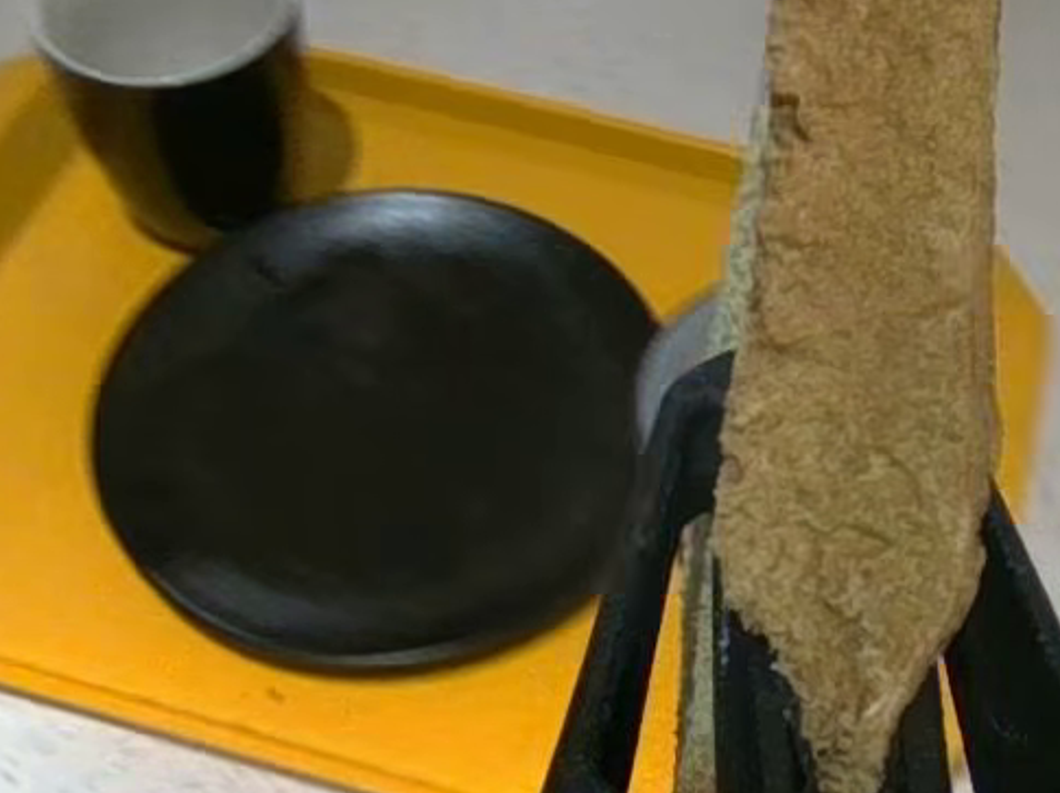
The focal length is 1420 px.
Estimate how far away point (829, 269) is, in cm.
9.1
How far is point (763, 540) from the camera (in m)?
0.084
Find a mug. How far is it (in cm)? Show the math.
Pixel: (169, 5)
Opposite edges: (79, 124), (298, 15)
Apparent size = √((298 − 79)² + (124 − 15)²) = 245 px
Physical size ≈ 8.4 cm
Depth = focal length × physical size / apparent size = 1420 × 8.4 / 245 = 48.7 cm
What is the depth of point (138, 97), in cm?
47.0
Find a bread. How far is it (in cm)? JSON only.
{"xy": [860, 442], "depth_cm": 8.6}
